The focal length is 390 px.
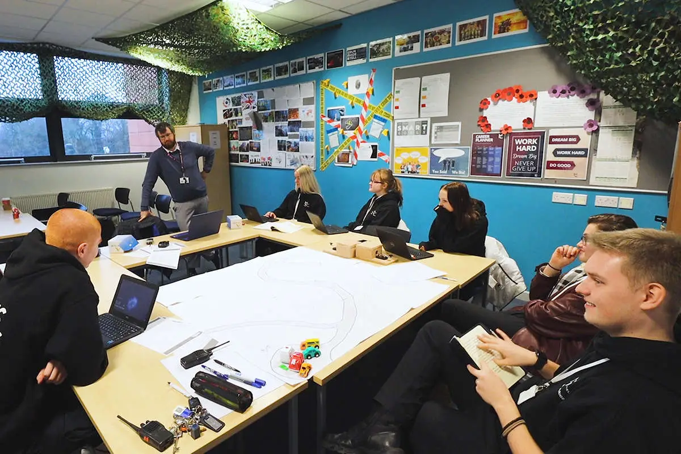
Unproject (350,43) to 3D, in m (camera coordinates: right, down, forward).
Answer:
(0.12, -2.07, 4.35)

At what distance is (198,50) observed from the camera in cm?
473

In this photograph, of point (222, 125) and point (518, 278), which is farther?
point (222, 125)

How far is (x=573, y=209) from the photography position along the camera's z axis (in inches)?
124

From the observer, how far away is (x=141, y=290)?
5.40 feet

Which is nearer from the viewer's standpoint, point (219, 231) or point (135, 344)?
point (135, 344)

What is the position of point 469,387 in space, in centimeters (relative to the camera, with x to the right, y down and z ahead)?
(50, 62, 148)

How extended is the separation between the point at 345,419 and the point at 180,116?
6.16 metres

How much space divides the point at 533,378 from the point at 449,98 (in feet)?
9.45

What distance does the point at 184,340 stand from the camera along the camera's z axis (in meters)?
1.48

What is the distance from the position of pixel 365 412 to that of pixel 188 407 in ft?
3.98

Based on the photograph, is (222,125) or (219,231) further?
(222,125)

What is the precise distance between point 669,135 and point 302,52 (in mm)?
3866

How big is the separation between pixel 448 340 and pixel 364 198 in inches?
123

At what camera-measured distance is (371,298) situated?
1883mm

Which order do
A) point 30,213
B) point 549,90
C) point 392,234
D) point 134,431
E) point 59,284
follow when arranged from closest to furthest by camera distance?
1. point 134,431
2. point 59,284
3. point 392,234
4. point 549,90
5. point 30,213

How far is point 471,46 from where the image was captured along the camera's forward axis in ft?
11.4

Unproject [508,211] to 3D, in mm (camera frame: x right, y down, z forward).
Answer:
(1520, -141, 3492)

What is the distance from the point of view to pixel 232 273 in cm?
223

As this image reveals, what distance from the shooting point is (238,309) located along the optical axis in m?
1.76

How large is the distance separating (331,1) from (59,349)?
3.81m

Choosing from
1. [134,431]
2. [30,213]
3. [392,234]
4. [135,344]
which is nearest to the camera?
[134,431]

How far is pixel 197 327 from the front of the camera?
1580mm
